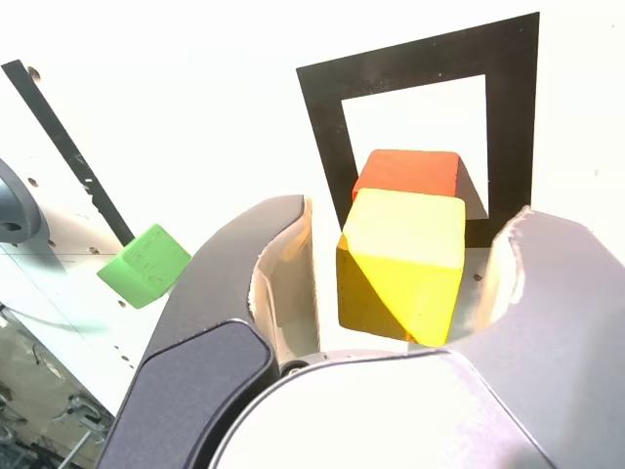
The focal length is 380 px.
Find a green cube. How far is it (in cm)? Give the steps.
Pixel: (144, 271)
Edges: (119, 294), (174, 239)
Size in pixels = sqrt((174 - 119)^2 + (294 - 239)^2) = 78 px
Real size ≈ 5.5 cm
Depth = focal length * real size / size in pixels = 380 * 5.5 / 78 = 26.8 cm
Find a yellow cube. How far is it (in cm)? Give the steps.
Pixel: (400, 249)
Edges: (337, 259), (461, 273)
Size in pixels = sqrt((461 - 337)^2 + (273 - 259)^2) = 125 px
Real size ≈ 3.9 cm
Depth = focal length * real size / size in pixels = 380 * 3.9 / 125 = 11.9 cm
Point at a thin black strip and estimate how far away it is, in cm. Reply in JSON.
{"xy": [51, 121], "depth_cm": 24.9}
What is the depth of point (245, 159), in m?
0.215
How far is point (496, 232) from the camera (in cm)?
19.2
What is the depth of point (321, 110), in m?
0.183
